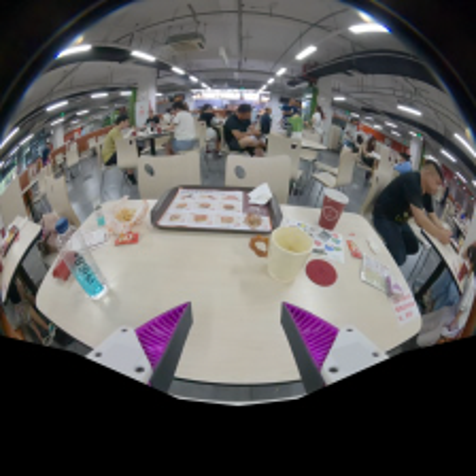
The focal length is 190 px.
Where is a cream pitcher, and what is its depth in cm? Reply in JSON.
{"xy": [287, 251], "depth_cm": 34.7}
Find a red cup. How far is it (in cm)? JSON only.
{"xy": [334, 209], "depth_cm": 53.6}
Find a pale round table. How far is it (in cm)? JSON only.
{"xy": [213, 287], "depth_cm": 39.4}
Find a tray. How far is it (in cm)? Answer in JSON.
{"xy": [213, 207], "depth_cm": 64.2}
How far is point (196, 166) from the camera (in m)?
0.861
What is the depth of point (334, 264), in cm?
46.8
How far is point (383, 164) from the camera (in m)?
2.536
